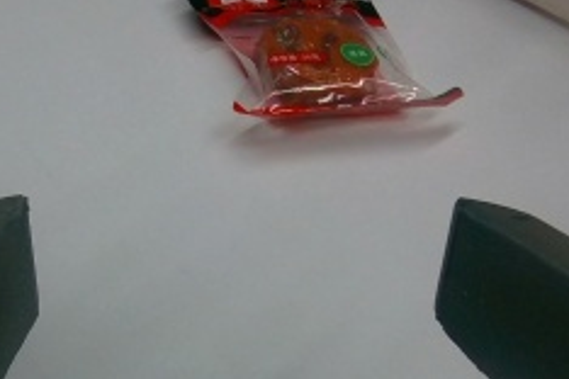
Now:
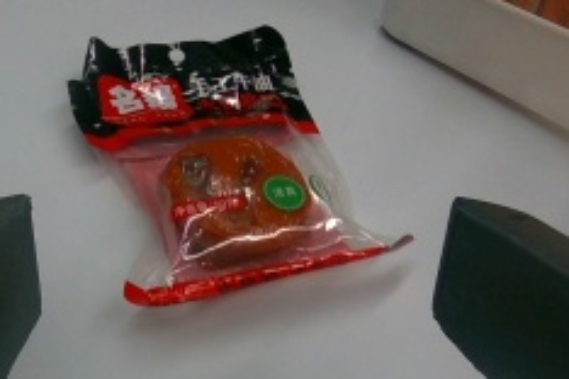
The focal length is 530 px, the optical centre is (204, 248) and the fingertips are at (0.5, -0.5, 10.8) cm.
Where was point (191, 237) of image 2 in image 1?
[283, 77]
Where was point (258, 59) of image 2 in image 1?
out of view
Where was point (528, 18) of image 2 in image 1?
out of view
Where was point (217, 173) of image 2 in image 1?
[304, 39]
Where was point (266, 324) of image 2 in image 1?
[338, 149]
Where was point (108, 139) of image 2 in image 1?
[215, 18]
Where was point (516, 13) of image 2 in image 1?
out of view
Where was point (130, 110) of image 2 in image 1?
[230, 1]
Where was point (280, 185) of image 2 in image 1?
[354, 49]
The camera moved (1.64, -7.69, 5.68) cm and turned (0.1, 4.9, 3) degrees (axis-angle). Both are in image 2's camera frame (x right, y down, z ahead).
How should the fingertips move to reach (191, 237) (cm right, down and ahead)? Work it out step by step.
Same point in image 1: (283, 77)
Lens distortion: small
Without the rotation = (283, 77) rotated by (-0.1, -4.9, -3) degrees = (228, 77)
Parallax in y = 77 - 237 = -160 px
Pixels from centre = 77 - 248 = -171 px
Depth = (focal length * move down - pixels from centre * move ahead) / parallax = (530 * (-7.69) - (-171) * 5.68) / (-160) = (-4075.7 - (-971.28)) / (-160) = -3104.42 / (-160) = 19.4 cm
Right of the camera = (x - centre x) * depth / focal length = (191 - 204) * 19.4 / 530 = -0.5 cm
Down from the camera = (y - centre y) * depth / focal length = (237 - 248) * 19.4 / 530 = -0.4 cm
Offset = (right, down, depth) - fingertips = (-0.5, -0.4, 19.4) - (0.5, -0.5, 10.8) = (-1.0, 0.1, 8.6) cm
Between the fingers? no
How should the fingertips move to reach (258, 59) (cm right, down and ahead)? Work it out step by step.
Same point in image 1: out of view, so can't triangulate
Depth: about 27.3 cm
Right of the camera = (x - centre x) * depth / focal length = (258 - 204) * 27.3 / 530 = 2.8 cm
Down from the camera = (y - centre y) * depth / focal length = (59 - 248) * 27.3 / 530 = -9.7 cm
Offset = (right, down, depth) - fingertips = (2.8, -9.7, 27.3) - (0.5, -0.5, 10.8) = (2.3, -9.2, 16.5) cm
Between the fingers? no
